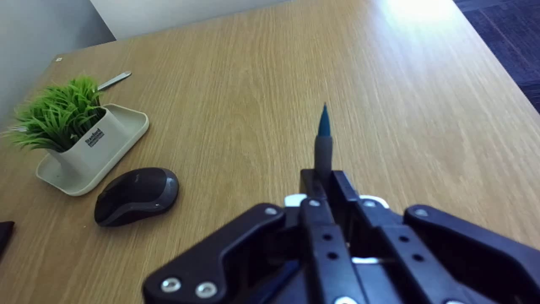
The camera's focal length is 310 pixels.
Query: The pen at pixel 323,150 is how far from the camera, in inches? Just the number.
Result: 6.1
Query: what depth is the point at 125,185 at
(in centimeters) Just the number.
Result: 32.5
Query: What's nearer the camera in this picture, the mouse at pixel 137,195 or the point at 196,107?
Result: mouse at pixel 137,195
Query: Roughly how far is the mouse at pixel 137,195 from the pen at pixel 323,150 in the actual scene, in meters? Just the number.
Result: 0.234
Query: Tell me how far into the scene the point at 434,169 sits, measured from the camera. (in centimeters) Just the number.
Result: 27.9
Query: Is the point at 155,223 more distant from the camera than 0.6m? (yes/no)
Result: No.
